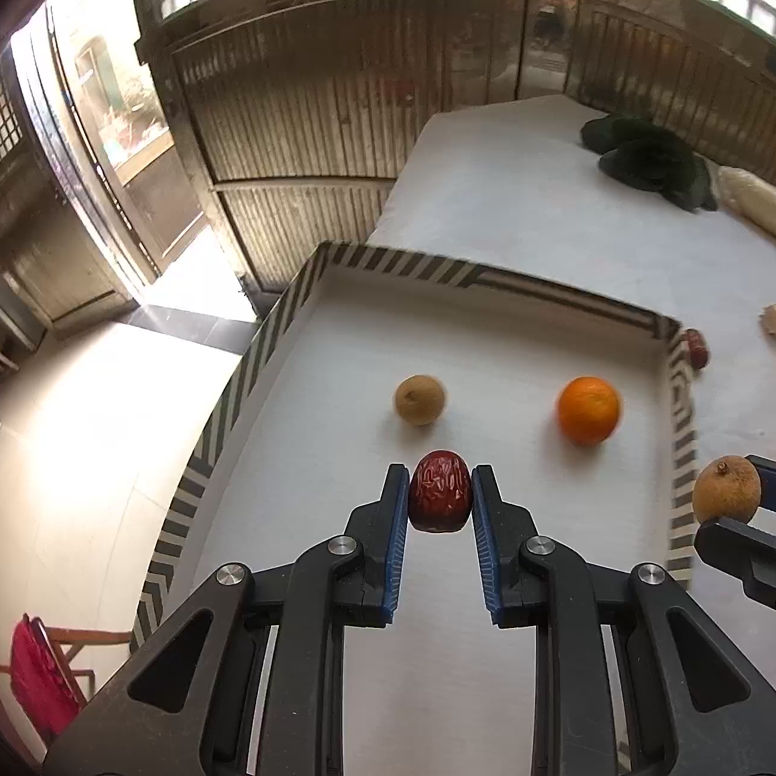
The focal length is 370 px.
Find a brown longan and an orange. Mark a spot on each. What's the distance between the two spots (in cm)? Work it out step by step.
Brown longan: pixel (420, 399), depth ≈ 17.1 cm
Orange: pixel (587, 409), depth ≈ 16.1 cm
Difference across the image ≈ 7.8 cm
Depth difference = 17.1 − 16.1 = 1.0 cm
Total distance = √(difference across the image² + depth difference²) = √(7.8² + 1.0²) = 7.9 cm
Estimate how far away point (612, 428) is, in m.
0.163
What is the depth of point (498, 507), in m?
0.096
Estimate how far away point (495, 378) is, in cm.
19.8
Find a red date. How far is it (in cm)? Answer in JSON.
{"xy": [440, 491], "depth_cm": 10.9}
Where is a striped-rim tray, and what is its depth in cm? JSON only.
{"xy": [485, 278], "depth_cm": 20.0}
